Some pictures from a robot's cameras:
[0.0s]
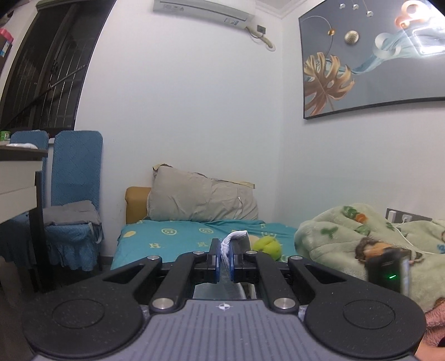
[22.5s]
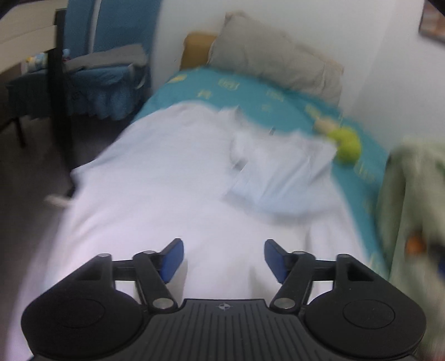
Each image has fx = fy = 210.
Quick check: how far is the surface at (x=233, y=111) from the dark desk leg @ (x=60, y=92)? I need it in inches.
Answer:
~20.9 inches.
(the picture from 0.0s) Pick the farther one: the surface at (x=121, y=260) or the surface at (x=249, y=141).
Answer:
The surface at (x=249, y=141).
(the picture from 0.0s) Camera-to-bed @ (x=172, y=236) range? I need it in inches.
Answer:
~36.2 inches.
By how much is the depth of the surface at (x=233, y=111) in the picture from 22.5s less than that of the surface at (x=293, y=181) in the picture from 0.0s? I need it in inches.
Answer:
39.0 inches.
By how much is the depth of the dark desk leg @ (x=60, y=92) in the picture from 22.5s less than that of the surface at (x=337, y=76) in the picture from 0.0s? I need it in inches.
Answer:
21.8 inches.
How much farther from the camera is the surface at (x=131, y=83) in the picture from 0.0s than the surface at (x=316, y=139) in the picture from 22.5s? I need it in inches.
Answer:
28.5 inches.
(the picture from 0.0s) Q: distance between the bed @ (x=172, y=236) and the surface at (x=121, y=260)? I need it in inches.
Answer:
~12.3 inches.
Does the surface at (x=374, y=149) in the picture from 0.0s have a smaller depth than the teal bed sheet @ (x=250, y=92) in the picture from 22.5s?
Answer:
Nope.
